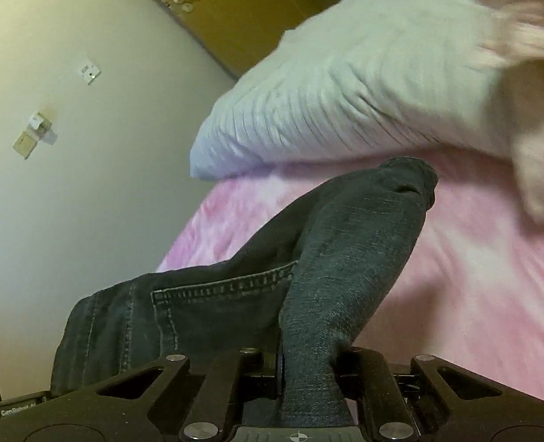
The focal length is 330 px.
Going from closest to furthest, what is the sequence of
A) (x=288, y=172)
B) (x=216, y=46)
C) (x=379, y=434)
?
(x=379, y=434) → (x=288, y=172) → (x=216, y=46)

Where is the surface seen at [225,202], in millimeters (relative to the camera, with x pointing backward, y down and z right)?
(-580, -33, -80)

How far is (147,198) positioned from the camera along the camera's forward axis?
1447mm

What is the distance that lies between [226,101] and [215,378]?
57.0 cm

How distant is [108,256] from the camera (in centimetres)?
135.1

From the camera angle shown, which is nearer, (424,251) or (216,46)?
(424,251)

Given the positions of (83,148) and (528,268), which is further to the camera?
(83,148)

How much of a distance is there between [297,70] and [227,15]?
132.1 centimetres

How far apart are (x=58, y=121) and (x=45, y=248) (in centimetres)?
52.6

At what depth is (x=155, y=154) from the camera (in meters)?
1.452

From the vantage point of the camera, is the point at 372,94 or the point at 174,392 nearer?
the point at 174,392

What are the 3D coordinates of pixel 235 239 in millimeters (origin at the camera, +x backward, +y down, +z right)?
(-484, 26, -53)

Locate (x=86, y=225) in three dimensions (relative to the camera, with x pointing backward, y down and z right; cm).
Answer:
(-127.7, -0.1, -79.1)

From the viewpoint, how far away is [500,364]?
181 mm

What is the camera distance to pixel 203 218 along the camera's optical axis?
0.600 metres

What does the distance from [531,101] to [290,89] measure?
301 millimetres

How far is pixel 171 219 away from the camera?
5.017 feet

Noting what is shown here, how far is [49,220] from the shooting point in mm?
1169

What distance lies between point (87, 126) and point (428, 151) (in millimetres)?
1350

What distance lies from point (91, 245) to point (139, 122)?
576mm

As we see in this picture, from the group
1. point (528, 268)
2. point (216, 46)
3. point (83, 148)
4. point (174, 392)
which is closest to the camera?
point (174, 392)

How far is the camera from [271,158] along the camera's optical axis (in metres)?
0.491

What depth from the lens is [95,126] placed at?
4.120ft
